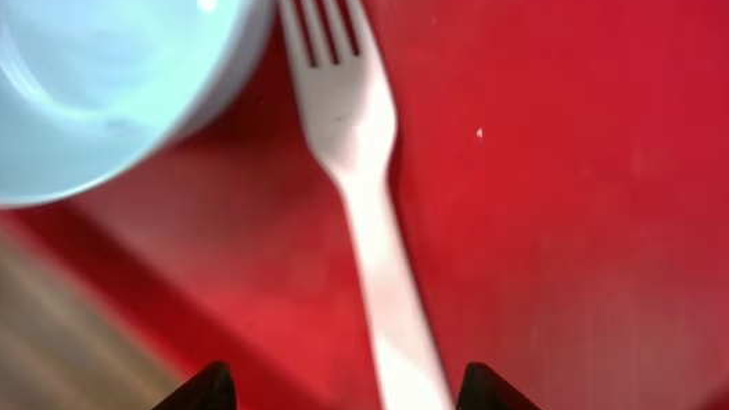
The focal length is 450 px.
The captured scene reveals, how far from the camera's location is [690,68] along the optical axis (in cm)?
12.2

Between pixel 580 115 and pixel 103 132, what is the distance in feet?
0.447

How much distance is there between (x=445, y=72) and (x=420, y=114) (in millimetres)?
13

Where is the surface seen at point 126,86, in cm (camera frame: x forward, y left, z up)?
(13.4, 7.2, 3.6)

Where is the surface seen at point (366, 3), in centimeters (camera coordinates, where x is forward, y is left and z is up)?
(12.7, 0.0, 5.6)

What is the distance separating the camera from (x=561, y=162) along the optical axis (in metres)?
0.127

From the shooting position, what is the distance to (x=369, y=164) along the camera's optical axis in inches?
5.16

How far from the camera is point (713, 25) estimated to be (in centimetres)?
12.0

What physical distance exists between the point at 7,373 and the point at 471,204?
0.176 metres

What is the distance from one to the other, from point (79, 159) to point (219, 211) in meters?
0.040

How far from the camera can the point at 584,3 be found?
0.122 m

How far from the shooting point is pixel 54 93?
13.6cm

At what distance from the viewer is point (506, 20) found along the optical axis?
12.4 centimetres

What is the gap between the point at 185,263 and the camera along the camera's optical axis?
0.142 metres

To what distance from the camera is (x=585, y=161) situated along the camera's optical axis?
0.416ft

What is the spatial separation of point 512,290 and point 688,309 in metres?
0.049

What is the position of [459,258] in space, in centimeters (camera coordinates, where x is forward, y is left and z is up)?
(13.3, -2.8, -1.6)

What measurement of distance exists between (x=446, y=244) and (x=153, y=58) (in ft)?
0.338
